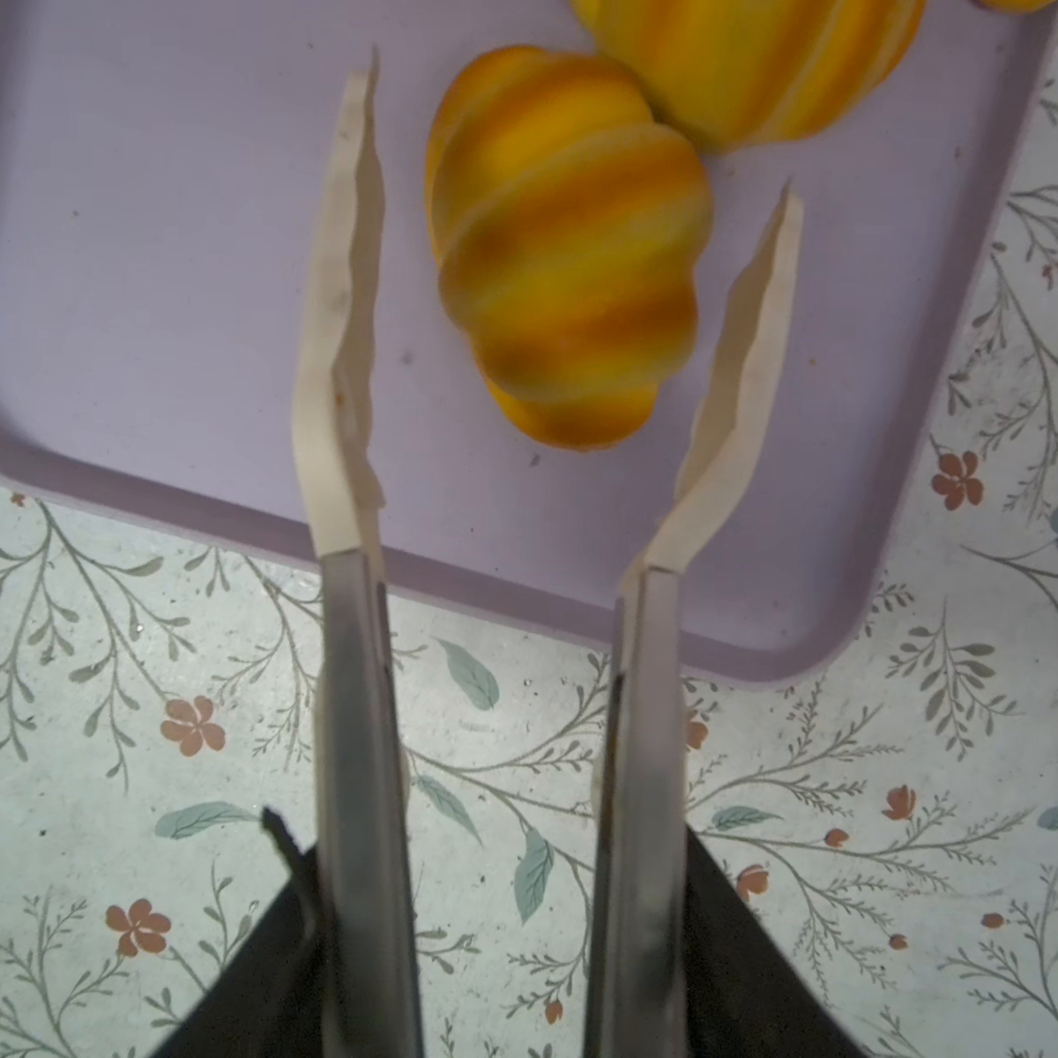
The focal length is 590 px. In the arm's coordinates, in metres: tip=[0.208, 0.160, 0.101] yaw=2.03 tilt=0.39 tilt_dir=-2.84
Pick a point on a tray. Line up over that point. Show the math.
Tray: pixel (130, 320)
Going straight down, the gripper lands at: (486, 664)
Error right in the image ≈ -0.096 m
Error up in the image ≈ 0.094 m
Image right, in the arm's axes = (cos(yaw), sin(yaw)) = (cos(2.03), sin(2.03)) = (-0.443, 0.896)
Image up, in the arm's axes = (-sin(yaw), cos(yaw)) = (-0.896, -0.443)
Move = error right * image right + error up * image up = -0.096 * (-0.443, 0.896) + 0.094 * (-0.896, -0.443) = (-0.042, -0.128) m
Goal = tip + move = (0.208, 0.160) + (-0.042, -0.128) = (0.166, 0.032) m
Distance to move = sqrt((-0.042)^2 + (-0.128)^2) = 0.135 m
Already lined up (within 0.02 m)? 0.135 >= 0.02, so no
